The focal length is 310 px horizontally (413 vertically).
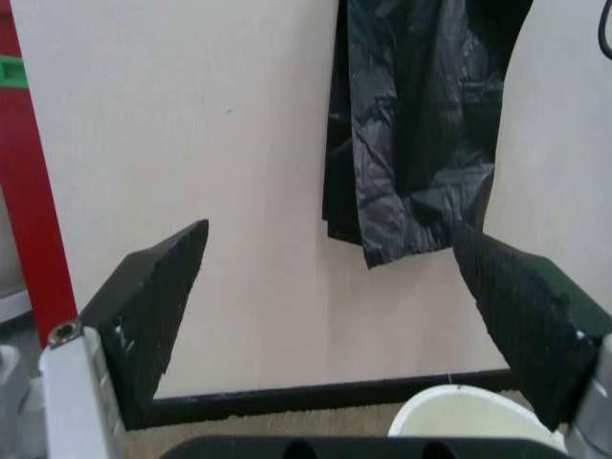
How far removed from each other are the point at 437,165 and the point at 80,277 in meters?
0.62

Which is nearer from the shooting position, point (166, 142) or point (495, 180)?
point (166, 142)

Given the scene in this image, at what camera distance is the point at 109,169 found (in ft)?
1.58

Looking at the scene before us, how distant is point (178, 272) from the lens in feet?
0.34

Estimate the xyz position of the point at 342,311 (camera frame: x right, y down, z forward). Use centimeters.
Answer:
(7.7, 12.0, 63.8)

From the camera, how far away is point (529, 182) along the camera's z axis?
605mm

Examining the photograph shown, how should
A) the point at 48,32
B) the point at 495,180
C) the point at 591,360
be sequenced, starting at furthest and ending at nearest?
the point at 495,180 → the point at 48,32 → the point at 591,360

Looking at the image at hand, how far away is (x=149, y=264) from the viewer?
89 millimetres

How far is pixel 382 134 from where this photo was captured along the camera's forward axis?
42.5cm

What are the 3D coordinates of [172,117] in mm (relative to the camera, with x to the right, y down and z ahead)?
(-205, -135, 471)

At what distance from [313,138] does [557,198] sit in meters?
0.52

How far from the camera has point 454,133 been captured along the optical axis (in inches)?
19.01

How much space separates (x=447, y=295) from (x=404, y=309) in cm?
9.8

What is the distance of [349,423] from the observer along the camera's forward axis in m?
0.69

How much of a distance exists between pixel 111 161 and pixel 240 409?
45.2cm

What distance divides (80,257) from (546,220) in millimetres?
899

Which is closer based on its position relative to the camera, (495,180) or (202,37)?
(202,37)

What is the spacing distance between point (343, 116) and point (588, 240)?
2.048 feet

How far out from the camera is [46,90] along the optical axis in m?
0.43

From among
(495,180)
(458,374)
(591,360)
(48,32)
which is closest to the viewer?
(591,360)

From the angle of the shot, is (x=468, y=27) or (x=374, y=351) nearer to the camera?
(x=468, y=27)

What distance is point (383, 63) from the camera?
0.41 metres

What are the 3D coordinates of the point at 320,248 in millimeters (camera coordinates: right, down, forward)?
(29, 21, 583)
